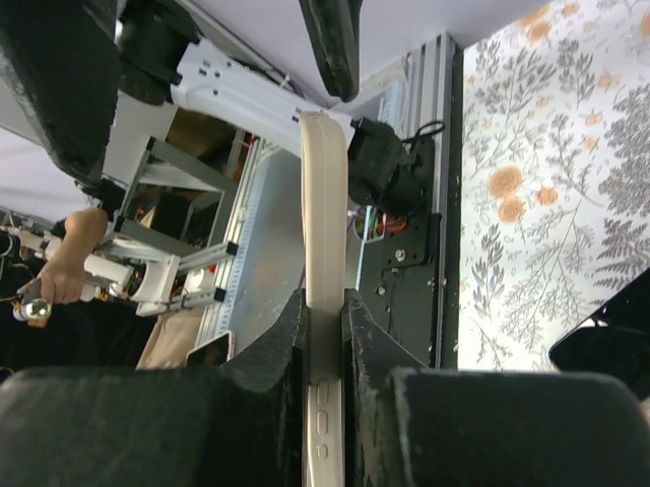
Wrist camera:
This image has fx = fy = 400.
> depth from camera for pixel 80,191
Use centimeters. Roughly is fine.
~287 centimeters.
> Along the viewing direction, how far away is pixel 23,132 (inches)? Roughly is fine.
~70 inches.
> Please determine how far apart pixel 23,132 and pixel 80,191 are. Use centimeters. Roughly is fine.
~117 centimeters.
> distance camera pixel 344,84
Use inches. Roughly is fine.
~6 inches.
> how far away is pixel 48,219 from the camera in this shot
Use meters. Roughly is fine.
~2.82 meters.
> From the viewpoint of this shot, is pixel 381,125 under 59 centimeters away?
Yes.
